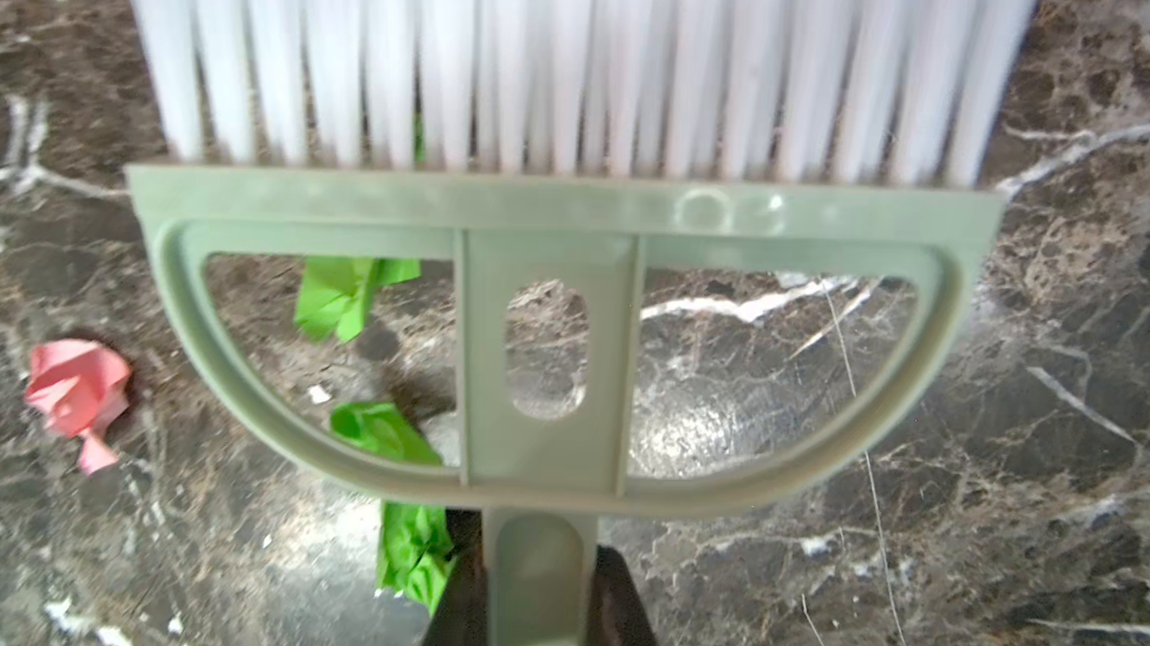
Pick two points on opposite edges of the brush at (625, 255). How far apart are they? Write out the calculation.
Real size ~ 10.9 cm
Opposite edges: (149, 255), (985, 255)
Apparent size = 985 - 149 = 836 px
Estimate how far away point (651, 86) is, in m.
0.066
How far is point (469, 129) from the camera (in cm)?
6.8
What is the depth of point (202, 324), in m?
0.079
